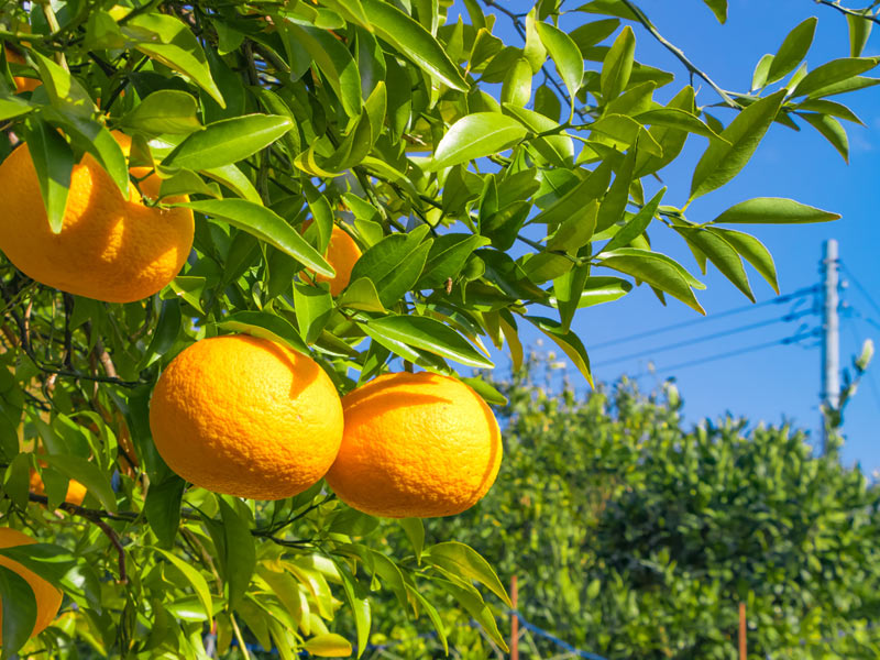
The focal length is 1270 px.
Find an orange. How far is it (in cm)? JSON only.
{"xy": [246, 418], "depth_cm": 56.9}
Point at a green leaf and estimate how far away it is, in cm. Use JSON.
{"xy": [263, 229], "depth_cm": 53.1}
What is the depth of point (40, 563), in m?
0.66
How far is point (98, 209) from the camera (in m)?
0.54
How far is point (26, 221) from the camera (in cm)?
53.5
